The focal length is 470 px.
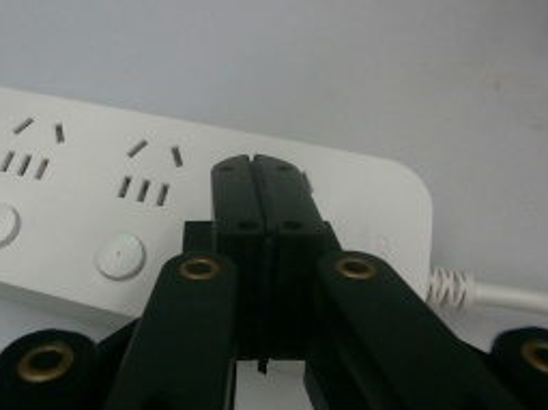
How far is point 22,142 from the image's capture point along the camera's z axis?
150mm

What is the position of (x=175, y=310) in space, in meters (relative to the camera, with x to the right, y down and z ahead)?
(-0.014, 0.015, 0.064)

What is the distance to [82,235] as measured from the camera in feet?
0.45

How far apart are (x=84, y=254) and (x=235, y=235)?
73 mm

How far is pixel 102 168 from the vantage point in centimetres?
14.7

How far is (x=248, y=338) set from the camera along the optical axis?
8.6 centimetres

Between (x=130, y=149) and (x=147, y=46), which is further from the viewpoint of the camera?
(x=147, y=46)

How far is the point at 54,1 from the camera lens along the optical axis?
21.7 cm

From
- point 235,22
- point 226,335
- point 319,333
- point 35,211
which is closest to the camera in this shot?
point 226,335

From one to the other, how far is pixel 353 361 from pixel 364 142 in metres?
0.14

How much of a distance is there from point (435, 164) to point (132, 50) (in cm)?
13.8

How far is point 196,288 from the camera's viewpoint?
0.226 ft

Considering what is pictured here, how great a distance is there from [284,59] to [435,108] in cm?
6.6

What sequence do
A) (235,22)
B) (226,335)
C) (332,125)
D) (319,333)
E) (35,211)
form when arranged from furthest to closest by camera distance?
(235,22) > (332,125) > (35,211) > (319,333) > (226,335)

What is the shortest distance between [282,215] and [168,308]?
0.103 ft

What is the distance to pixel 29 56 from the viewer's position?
20.2 cm

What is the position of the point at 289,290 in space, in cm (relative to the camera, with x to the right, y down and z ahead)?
(0.2, 1.5, 8.4)

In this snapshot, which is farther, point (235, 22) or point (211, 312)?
point (235, 22)

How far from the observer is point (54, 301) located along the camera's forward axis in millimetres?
136

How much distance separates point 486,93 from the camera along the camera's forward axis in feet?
0.67

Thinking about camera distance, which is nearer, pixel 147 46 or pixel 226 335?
pixel 226 335

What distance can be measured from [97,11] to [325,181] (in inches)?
5.77

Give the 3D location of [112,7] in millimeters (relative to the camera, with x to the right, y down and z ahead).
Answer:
(-77, -94, 216)
